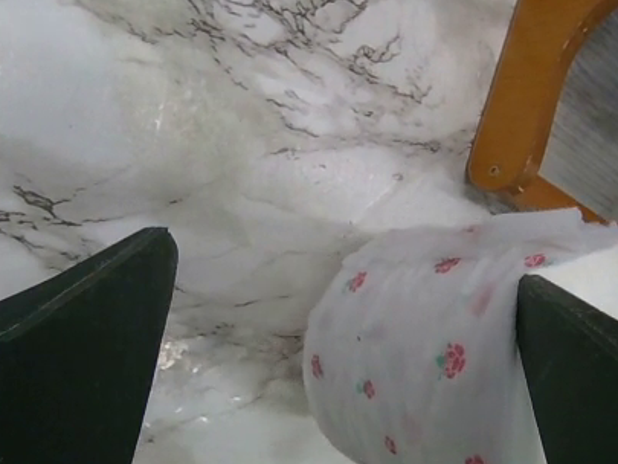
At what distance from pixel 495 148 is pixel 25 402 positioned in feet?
0.881

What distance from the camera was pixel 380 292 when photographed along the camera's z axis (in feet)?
0.644

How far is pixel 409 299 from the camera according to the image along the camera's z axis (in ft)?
0.587

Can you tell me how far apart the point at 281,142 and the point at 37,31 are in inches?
4.01

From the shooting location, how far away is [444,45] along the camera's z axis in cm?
30.7

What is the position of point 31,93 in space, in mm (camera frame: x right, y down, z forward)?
(-95, -48, 212)

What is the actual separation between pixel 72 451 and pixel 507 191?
248 mm

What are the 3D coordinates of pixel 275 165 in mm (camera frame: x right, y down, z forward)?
(-14, -29, 263)

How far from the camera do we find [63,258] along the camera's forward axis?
22.3 centimetres

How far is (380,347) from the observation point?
0.607ft

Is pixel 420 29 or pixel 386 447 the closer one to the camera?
pixel 386 447

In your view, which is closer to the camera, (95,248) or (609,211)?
(95,248)

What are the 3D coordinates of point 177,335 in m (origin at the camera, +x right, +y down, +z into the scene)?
(-0.053, 0.042, 0.248)

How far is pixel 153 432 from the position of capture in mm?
247

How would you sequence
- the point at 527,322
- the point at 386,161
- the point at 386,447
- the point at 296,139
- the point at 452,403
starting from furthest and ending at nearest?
the point at 386,161 > the point at 296,139 > the point at 386,447 > the point at 452,403 > the point at 527,322

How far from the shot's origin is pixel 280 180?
0.870ft

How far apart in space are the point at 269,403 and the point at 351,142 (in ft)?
0.413

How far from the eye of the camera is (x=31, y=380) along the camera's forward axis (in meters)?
0.094

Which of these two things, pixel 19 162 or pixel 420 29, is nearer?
pixel 19 162

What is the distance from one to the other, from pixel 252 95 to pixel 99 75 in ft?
0.200

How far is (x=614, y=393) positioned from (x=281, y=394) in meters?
0.205

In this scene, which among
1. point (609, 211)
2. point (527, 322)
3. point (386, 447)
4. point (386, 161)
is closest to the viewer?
point (527, 322)

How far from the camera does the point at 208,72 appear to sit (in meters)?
0.244
